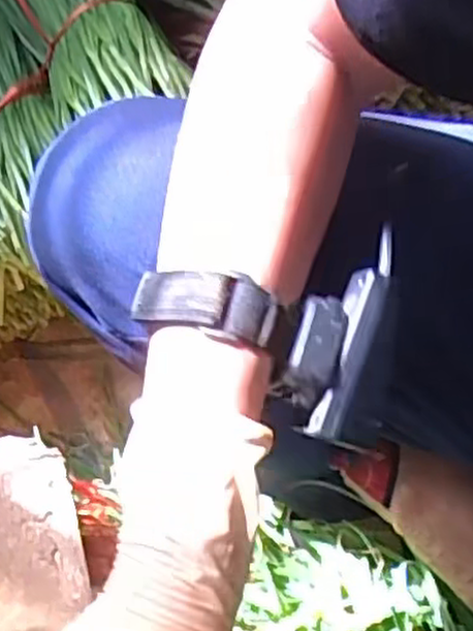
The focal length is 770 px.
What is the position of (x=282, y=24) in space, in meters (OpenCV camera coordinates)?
(0.018, -0.130, 0.366)

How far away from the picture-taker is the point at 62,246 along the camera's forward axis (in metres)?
0.395

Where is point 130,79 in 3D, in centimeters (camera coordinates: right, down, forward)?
(-8.5, -18.4, 61.3)

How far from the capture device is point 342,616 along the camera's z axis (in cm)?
50.9

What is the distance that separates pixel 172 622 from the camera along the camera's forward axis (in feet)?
0.861

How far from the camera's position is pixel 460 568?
476 mm

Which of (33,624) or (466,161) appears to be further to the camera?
(466,161)

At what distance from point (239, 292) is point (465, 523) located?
10.31 inches

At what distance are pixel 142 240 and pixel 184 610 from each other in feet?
0.603

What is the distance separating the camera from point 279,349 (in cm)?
31.7

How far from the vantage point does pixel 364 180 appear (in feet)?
1.434

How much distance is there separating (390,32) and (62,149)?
7.02 inches

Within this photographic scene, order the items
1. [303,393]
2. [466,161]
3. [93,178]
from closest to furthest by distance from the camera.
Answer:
[303,393], [93,178], [466,161]

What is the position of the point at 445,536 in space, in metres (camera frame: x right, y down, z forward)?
(0.125, 0.135, 0.479)

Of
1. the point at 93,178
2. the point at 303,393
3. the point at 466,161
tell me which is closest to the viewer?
the point at 303,393

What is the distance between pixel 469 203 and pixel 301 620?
0.287 meters

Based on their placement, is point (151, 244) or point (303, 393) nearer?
point (303, 393)

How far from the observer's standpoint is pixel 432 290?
425mm

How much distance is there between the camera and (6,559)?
39.7cm

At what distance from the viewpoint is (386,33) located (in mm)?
285

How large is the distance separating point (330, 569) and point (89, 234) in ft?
0.981

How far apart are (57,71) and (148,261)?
1.129ft
